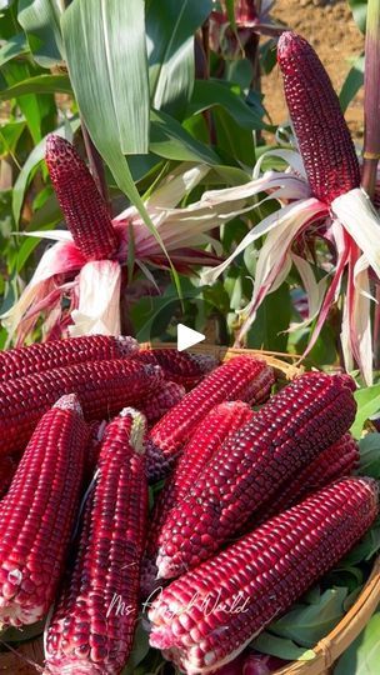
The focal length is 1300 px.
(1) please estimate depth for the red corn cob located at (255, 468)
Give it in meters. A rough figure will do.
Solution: approximately 0.82 meters
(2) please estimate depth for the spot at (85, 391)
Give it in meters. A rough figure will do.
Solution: approximately 0.92 meters
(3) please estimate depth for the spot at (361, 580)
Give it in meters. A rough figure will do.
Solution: approximately 0.83 meters
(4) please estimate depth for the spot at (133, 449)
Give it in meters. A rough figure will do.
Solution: approximately 0.85 meters
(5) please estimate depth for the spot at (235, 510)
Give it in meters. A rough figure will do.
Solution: approximately 0.81 meters
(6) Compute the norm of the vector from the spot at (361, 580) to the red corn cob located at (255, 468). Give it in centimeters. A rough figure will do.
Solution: approximately 10 centimeters
